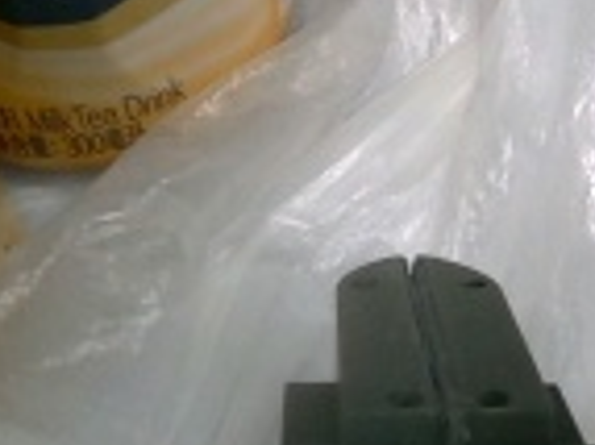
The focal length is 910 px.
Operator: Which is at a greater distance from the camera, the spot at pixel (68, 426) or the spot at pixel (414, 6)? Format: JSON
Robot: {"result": "spot at pixel (414, 6)"}
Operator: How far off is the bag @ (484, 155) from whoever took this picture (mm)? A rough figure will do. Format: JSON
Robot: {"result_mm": 115}
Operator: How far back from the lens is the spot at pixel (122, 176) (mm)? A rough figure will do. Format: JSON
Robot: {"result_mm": 105}
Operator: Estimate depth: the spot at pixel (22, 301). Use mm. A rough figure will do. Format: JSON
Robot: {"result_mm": 98}
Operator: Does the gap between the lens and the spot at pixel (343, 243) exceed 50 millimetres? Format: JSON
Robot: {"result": true}
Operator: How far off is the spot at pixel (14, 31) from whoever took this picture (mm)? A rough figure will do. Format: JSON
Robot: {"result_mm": 101}
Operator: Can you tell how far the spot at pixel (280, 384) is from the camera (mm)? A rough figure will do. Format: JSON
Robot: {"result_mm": 96}
